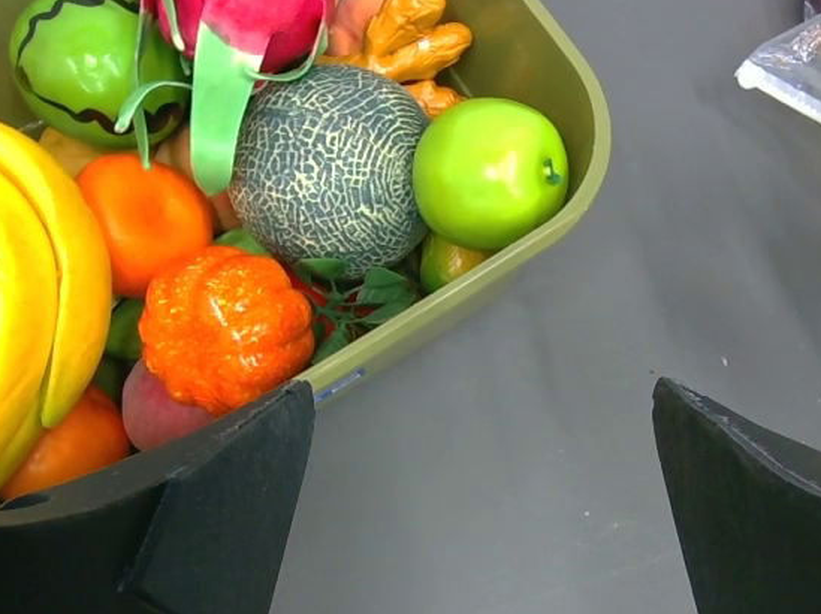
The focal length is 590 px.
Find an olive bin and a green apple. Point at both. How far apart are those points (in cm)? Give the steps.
Olive bin: at (567, 72), depth ≈ 29.9 cm
Green apple: at (488, 174), depth ≈ 27.6 cm
Gap in the image plane ≈ 7.2 cm
Depth gap = 29.9 − 27.6 = 2.3 cm
Distance = √(gap in the image plane² + depth gap²) = √(7.2² + 2.3²) = 7.6 cm
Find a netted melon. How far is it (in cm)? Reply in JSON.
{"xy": [328, 162], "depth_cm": 28.3}
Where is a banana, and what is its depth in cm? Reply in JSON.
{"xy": [44, 304], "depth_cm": 23.8}
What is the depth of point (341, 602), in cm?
37.0
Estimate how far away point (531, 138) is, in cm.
28.1
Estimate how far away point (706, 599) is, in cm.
11.4
